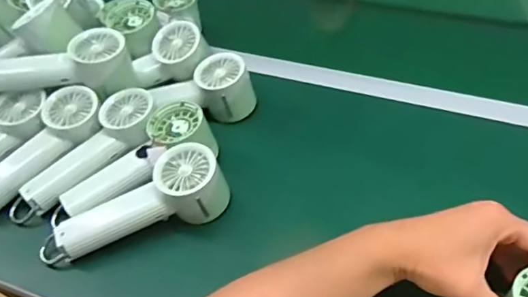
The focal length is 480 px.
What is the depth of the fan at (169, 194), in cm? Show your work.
Edge pixels: (38, 254), (230, 191)
True size ≈ 20.9 cm
Size in the image = √((230 - 38)² + (254 - 191)²) = 202 px
Distance from the camera = focal length · true size / size in the image = 480 · 20.9 / 202 = 49.7 cm
